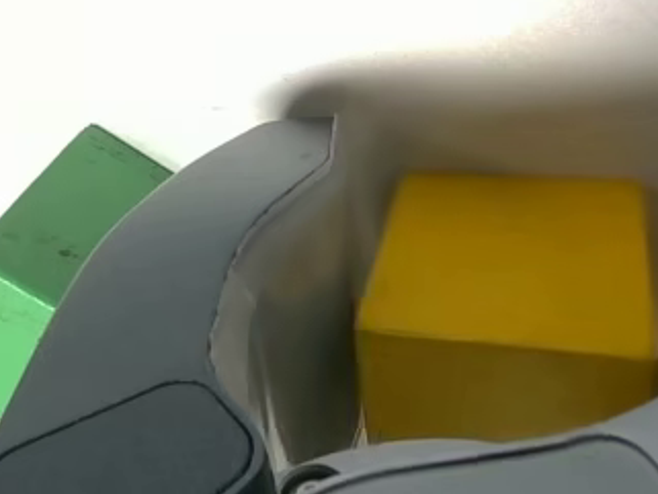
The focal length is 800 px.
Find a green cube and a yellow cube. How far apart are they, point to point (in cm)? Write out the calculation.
Green cube: at (15, 275), depth: about 12.6 cm
Yellow cube: at (507, 310), depth: about 10.9 cm
Gap across the image: about 7.4 cm
Depth gap = 12.6 - 10.9 = 1.7 cm
Total distance = sqrt(gap across the image^2 + depth gap^2) = sqrt(7.4^2 + 1.7^2) = 7.6 cm
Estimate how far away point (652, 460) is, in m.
0.060
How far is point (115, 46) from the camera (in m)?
0.140
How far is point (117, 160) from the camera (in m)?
0.148
